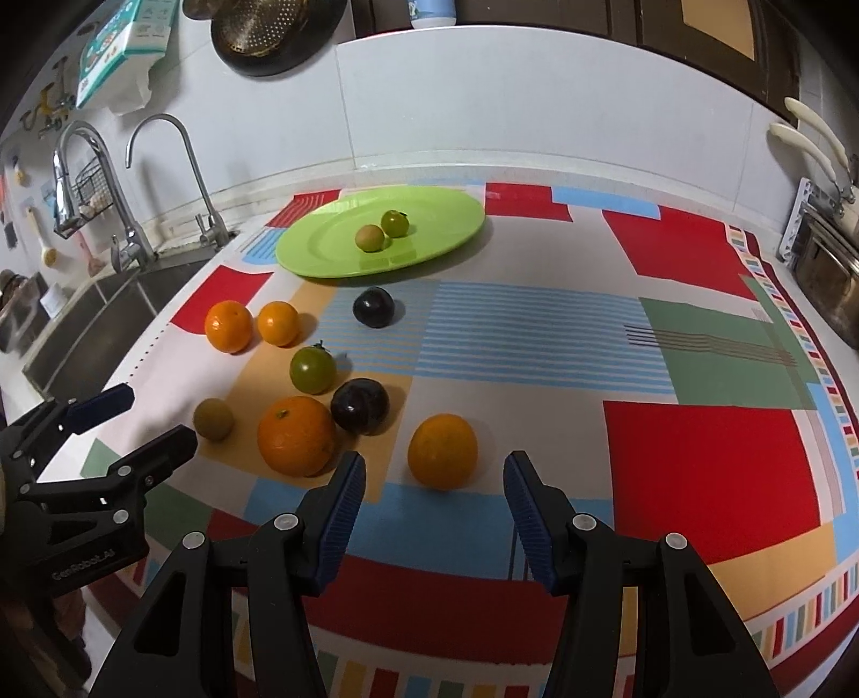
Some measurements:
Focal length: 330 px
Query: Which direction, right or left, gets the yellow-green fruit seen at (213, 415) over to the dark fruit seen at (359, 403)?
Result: right
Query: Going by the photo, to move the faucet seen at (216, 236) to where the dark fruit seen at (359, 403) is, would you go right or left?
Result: right
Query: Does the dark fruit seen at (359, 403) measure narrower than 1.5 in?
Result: yes
